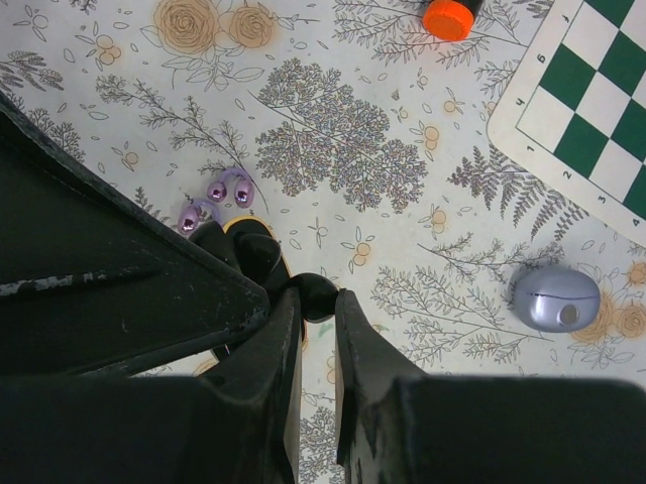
At what distance from the camera does the point at (158, 161) appear? Give it in mm. Just the number. 278
How far from the camera would you say the point at (262, 333) is? Give it in mm. Just the number. 103
Range to the point at (442, 171)? Give it in mm. Just the number. 316
